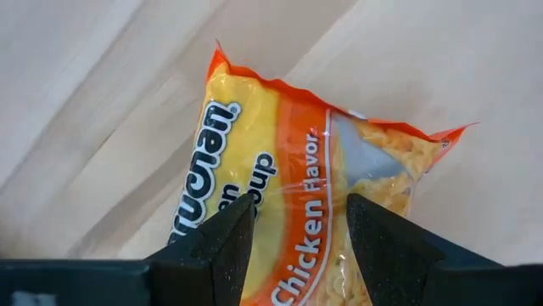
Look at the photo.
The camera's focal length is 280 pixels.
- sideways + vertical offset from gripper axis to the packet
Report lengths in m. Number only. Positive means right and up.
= [-0.005, 0.021]
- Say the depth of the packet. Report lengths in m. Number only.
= 0.106
